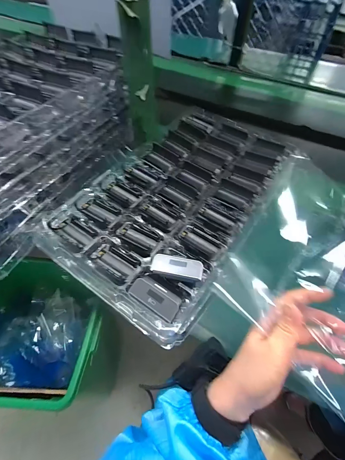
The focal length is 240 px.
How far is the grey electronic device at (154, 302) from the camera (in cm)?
34.3
